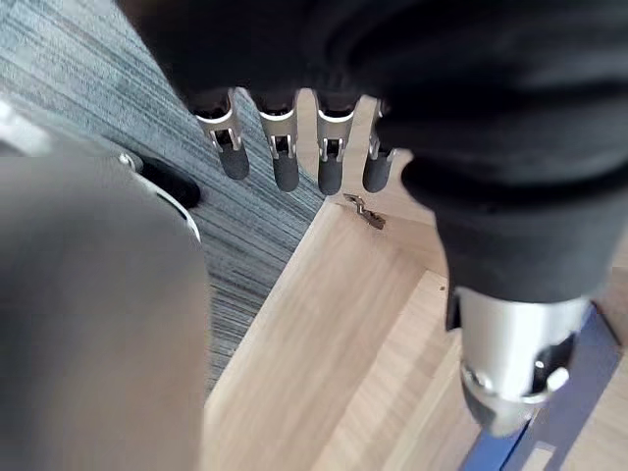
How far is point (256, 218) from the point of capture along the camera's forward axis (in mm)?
646

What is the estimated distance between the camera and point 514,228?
1.82 inches

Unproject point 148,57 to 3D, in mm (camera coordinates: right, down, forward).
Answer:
(-289, -313, 497)

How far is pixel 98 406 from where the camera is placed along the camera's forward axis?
12.2 cm

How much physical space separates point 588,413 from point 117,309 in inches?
24.86

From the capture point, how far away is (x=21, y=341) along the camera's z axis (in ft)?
0.35

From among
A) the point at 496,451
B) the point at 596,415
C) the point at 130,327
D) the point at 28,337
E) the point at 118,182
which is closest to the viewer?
the point at 28,337

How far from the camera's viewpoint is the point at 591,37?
3.6 centimetres

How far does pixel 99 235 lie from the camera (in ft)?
0.45

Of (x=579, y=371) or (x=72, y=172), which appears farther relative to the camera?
(x=579, y=371)

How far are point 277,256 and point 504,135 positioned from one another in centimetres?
66.2

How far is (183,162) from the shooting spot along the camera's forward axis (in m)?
0.56

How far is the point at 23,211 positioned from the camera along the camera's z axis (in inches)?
4.68

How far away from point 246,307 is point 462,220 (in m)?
0.68

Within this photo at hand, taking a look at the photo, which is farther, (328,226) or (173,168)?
(328,226)

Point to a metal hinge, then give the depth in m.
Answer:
(365,210), 0.573 m

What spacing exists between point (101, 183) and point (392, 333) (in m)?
0.77

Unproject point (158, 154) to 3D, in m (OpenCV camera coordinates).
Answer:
(-0.293, -0.162, 0.535)
